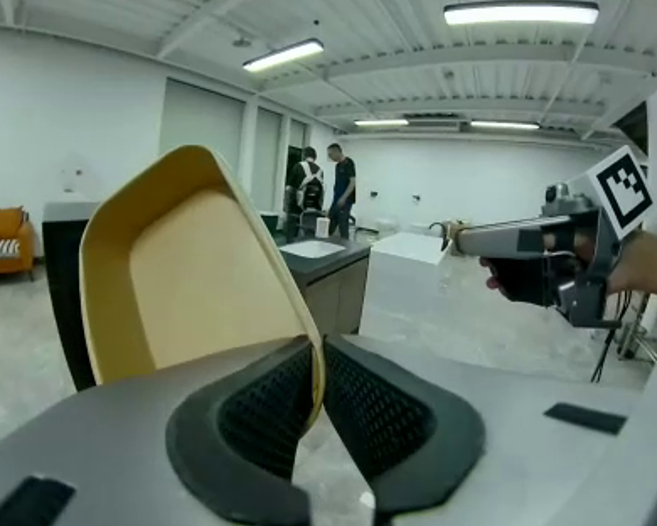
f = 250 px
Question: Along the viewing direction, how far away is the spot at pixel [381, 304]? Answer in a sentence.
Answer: In camera coordinates, the spot at pixel [381, 304] has a depth of 2.6 metres.

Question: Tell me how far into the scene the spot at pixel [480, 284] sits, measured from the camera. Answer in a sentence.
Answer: Along the camera's viewing axis, the spot at pixel [480, 284] is 3.4 metres out.

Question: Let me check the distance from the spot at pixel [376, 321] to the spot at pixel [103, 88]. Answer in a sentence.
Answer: In the real scene, the spot at pixel [376, 321] and the spot at pixel [103, 88] are separated by 4.2 metres, point to point.

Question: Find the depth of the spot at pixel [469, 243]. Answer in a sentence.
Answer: The spot at pixel [469, 243] lies at roughly 0.2 metres from the camera.

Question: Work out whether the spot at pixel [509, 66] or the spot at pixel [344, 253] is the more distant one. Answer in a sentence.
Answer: From the camera's viewpoint, the farther of the spot at pixel [509, 66] and the spot at pixel [344, 253] is the spot at pixel [509, 66].

